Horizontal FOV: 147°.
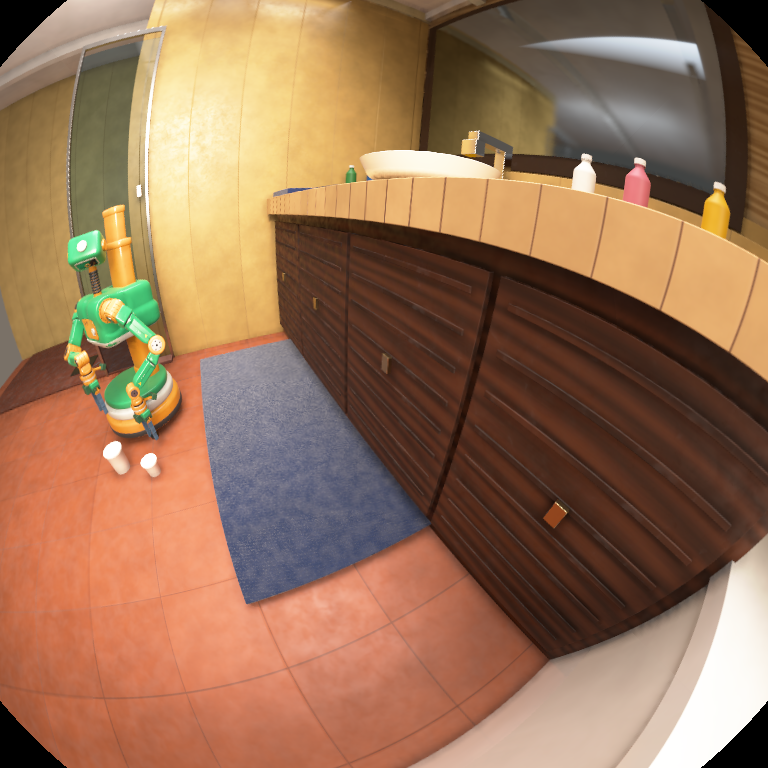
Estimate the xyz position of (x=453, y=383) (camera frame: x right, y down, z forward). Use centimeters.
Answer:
(14.3, -0.1, 60.8)

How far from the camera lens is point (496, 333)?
0.479 metres

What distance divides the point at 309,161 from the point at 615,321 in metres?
1.904

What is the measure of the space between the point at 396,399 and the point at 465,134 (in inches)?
68.39

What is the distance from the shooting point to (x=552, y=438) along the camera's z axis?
0.423 metres

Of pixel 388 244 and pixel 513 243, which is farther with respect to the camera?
pixel 388 244

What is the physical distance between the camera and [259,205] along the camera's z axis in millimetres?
1477

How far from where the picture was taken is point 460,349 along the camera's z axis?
56.6cm

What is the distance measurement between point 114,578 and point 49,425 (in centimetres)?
123.3

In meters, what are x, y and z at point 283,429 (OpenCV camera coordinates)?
(-0.409, 0.185, 1.167)

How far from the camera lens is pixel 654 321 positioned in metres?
0.259

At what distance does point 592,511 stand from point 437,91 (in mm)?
2440

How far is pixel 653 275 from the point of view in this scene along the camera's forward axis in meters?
0.203

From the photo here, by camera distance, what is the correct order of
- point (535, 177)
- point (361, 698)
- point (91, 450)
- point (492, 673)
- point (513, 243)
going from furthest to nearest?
point (91, 450) → point (535, 177) → point (492, 673) → point (361, 698) → point (513, 243)

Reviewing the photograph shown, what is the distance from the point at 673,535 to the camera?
0.785 ft

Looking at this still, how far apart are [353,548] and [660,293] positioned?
88.3 centimetres

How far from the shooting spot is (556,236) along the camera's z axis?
289mm

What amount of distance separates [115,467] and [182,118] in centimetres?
180.6

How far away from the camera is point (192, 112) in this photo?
3.032 ft

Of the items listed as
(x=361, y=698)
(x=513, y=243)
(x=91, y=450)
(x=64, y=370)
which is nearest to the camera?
(x=513, y=243)

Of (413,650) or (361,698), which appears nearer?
(361,698)

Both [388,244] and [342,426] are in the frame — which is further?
[342,426]

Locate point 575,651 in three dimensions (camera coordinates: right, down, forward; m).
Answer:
(0.456, 0.637, 0.403)
